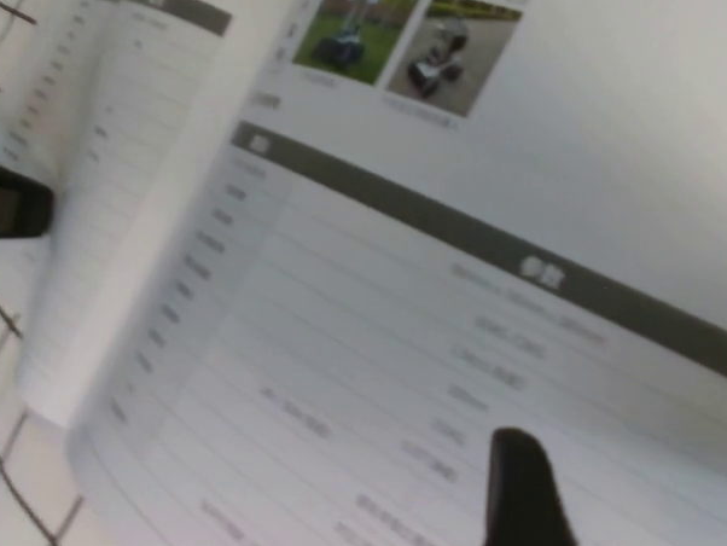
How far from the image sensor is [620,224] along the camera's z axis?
16.6 cm

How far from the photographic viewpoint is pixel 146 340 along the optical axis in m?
0.240

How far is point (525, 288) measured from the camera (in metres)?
0.173

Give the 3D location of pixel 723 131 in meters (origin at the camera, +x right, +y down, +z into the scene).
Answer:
(0.079, -0.031, 0.162)

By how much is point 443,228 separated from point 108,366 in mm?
130

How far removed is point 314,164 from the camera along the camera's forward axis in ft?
0.708

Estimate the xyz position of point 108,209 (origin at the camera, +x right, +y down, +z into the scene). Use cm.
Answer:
(-9.2, -2.3, 26.6)

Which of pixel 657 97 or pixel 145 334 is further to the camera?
pixel 145 334

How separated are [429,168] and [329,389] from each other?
6.5 centimetres

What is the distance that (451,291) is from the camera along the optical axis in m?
0.183

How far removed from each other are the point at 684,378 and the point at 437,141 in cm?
8.5

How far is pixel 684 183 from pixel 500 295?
1.86 inches

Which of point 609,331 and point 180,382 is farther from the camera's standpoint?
point 180,382

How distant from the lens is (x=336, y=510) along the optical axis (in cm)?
18.5

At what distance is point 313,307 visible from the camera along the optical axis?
205 millimetres

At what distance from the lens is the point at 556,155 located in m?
0.178

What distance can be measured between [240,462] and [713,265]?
13.1 cm

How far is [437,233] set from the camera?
189 millimetres

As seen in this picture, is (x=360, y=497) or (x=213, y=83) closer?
(x=360, y=497)

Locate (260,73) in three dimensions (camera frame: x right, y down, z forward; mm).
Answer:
(-33, -64, 237)

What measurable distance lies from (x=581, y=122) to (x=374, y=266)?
6.3 cm
